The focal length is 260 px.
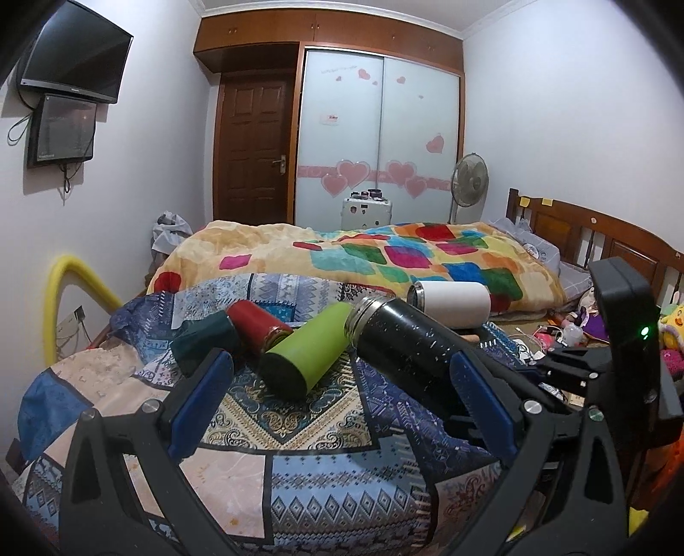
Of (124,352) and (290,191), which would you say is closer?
(124,352)

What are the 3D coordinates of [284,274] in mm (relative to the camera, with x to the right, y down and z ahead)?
(-144, -4, 645)

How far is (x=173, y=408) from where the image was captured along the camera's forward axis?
0.066 m

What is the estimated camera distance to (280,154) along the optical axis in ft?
8.201

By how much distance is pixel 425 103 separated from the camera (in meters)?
1.937

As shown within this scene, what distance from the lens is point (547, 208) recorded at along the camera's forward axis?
3.926 ft

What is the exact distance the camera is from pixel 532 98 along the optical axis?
1.113 metres

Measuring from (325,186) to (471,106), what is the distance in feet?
5.207

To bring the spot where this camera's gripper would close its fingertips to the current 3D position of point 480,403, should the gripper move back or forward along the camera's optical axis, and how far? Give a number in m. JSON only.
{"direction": "back", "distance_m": 0.050}

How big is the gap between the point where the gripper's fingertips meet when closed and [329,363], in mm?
189

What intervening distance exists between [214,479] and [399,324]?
215mm

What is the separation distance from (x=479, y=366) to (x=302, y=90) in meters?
2.384

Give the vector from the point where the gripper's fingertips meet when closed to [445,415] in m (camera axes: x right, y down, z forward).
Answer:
(0.074, 0.066, 0.029)

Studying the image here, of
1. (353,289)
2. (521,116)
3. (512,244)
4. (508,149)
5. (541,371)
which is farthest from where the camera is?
(508,149)

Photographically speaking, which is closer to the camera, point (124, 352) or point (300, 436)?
point (300, 436)

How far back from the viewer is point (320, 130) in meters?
1.972

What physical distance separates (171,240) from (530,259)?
6.848 feet

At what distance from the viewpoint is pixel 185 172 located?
1.976 metres

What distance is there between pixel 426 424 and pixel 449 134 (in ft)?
8.270

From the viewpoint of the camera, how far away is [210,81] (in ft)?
6.661

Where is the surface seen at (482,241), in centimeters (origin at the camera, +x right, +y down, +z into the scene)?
(65.1, -16.2, 109.3)

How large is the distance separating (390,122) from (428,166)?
1.733 feet

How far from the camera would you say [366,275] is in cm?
71.5

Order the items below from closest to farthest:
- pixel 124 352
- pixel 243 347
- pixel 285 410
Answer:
pixel 285 410 < pixel 243 347 < pixel 124 352

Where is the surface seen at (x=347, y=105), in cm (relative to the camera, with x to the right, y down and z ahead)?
(4.0, -144.9, 190.9)

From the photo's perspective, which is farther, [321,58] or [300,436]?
[321,58]

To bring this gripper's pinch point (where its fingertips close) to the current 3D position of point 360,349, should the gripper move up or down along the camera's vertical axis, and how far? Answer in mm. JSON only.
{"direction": "down", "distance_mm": 24}
